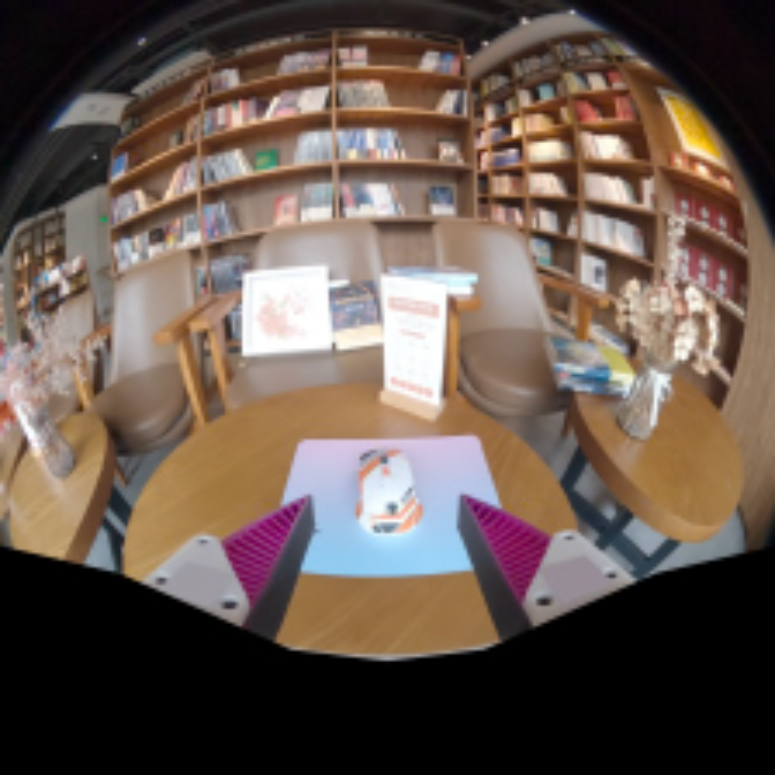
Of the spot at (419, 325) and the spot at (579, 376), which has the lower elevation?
the spot at (579, 376)

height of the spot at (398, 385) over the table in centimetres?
3.0 cm

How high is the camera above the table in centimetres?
29.9 cm

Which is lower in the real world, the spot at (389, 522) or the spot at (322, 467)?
the spot at (322, 467)

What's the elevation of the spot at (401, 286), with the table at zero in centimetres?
19.7 cm

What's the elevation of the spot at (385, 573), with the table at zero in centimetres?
0.0 cm

